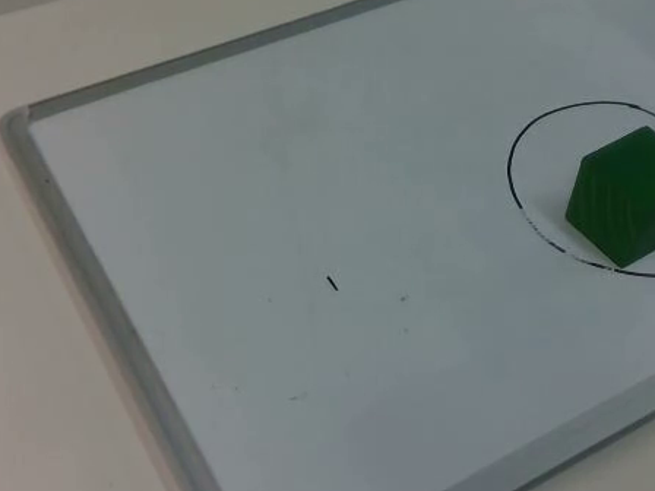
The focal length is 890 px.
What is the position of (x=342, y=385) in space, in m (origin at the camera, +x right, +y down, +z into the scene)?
(0.008, 0.072, 0.456)

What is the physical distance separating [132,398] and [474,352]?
17.7 cm

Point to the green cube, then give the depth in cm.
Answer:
[635,195], 47.3 cm

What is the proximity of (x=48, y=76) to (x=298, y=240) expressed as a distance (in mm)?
244

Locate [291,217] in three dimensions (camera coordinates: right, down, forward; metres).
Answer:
(-0.021, -0.017, 0.541)

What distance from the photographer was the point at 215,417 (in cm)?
44.6

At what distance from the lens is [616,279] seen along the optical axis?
499mm

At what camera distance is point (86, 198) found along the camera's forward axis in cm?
55.8

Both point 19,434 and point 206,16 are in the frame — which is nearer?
point 19,434

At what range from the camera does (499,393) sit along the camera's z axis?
449 mm

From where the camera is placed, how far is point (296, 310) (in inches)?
19.32

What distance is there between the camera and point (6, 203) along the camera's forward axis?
56.1cm

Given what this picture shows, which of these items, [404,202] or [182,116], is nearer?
[404,202]

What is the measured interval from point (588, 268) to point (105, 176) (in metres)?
0.299

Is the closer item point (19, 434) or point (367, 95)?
point (19, 434)

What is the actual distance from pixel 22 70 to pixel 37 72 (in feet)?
0.035

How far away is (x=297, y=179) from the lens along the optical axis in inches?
22.19

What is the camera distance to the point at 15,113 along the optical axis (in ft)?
2.026
